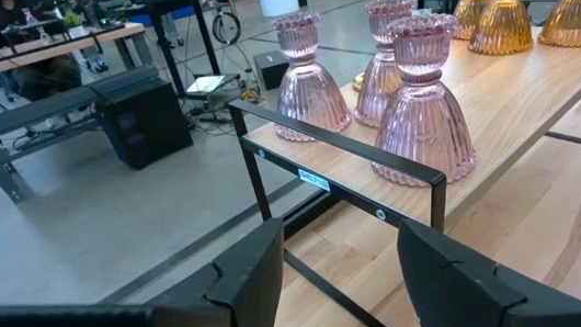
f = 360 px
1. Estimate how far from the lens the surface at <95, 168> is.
Roughly 2.598 m.
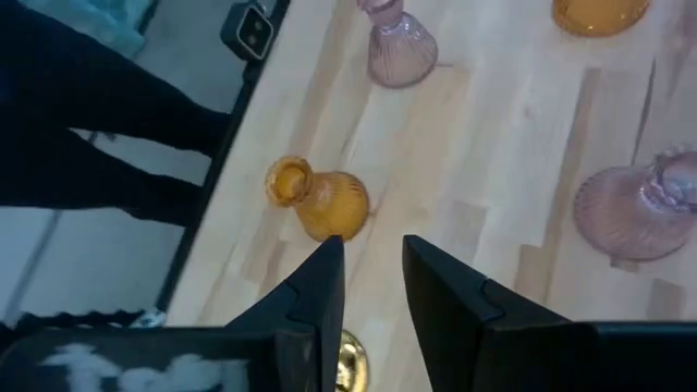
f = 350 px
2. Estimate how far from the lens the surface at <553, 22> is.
Roughly 0.305 m.
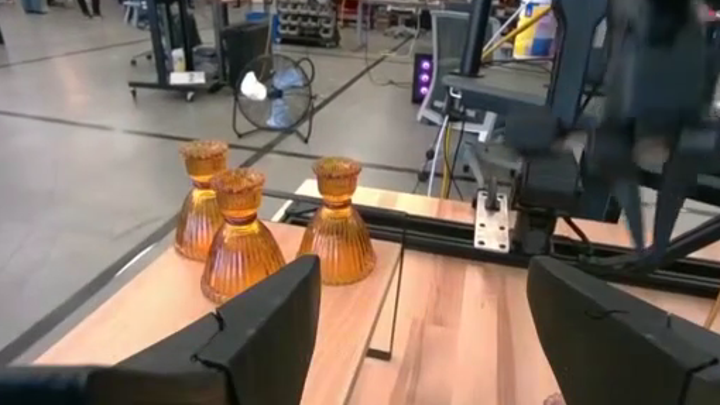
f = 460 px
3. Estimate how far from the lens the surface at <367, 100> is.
Roughly 4.263 m.
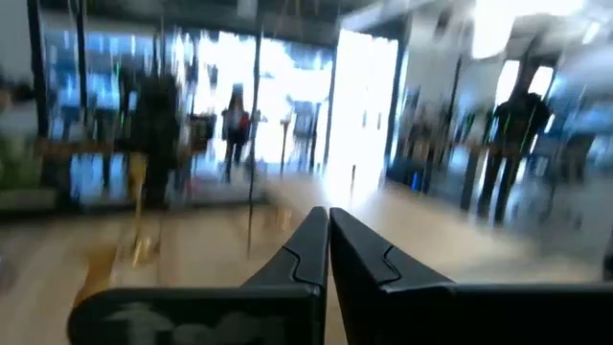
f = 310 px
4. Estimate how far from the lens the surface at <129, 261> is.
Roughly 0.489 m.
